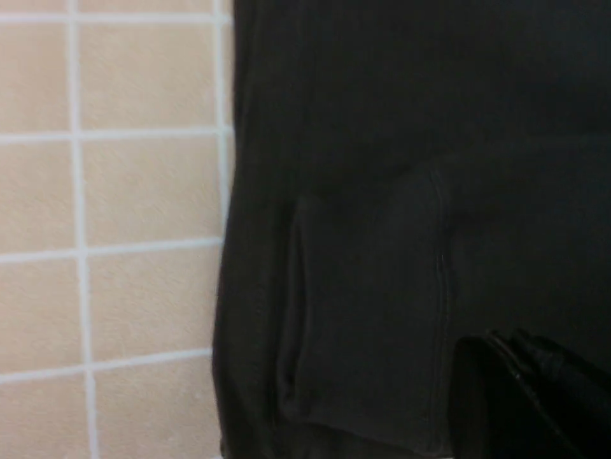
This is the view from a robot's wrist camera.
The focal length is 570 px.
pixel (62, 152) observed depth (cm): 18.8
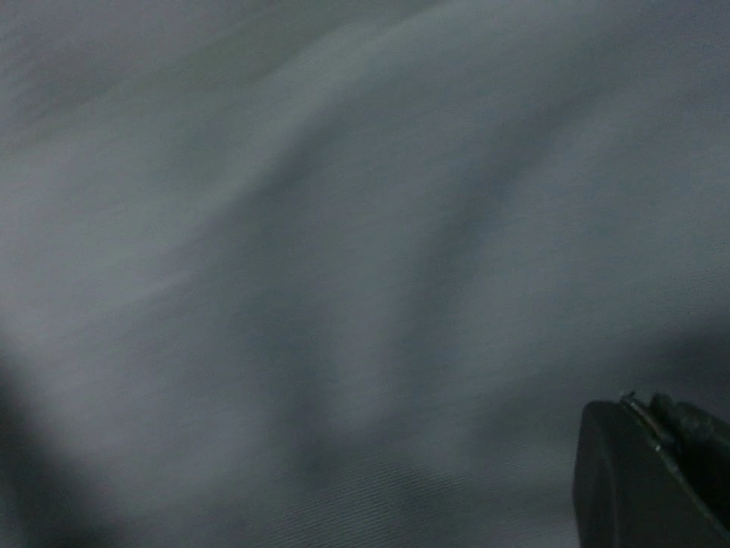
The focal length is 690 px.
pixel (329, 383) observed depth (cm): 16.8
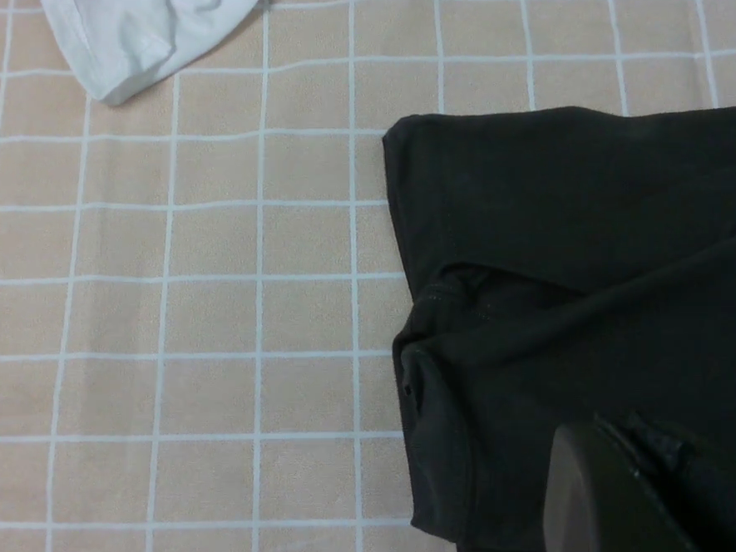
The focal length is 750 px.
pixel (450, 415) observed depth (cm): 34.2
